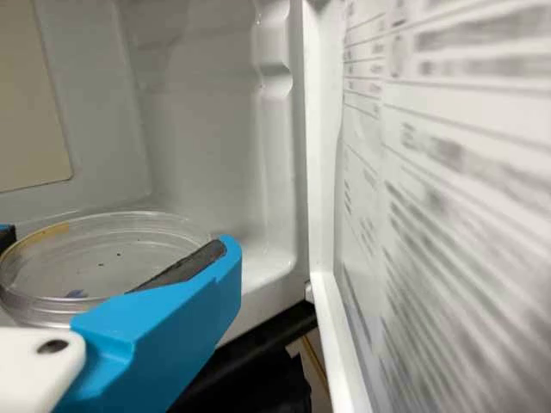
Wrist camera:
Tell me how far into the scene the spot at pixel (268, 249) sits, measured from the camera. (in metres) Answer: approximately 0.339 m
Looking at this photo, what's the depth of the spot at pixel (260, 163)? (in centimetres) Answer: approximately 33.6 cm
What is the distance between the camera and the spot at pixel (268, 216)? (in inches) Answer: approximately 13.4 in
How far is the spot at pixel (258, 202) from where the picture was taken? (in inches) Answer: approximately 13.7 in
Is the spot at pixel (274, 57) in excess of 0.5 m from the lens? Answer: nope
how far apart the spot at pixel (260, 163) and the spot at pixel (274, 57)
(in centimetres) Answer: approximately 8.7 cm
